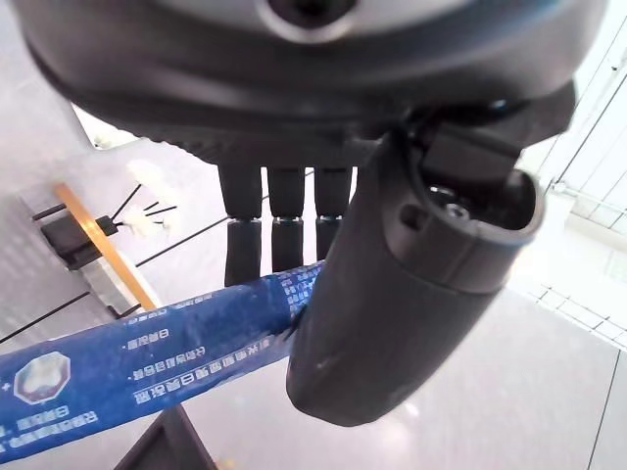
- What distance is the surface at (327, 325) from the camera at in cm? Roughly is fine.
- It's roughly 7 centimeters from the lens.
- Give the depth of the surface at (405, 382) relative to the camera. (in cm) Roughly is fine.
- Roughly 7 centimeters.
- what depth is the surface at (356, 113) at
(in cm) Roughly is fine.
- I'd say 5 centimeters.
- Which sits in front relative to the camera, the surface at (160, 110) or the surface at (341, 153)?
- It looks like the surface at (160, 110) is nearer.
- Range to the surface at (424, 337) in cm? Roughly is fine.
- Approximately 6 centimeters.
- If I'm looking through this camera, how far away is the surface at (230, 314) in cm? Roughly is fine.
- 11 centimeters, roughly.
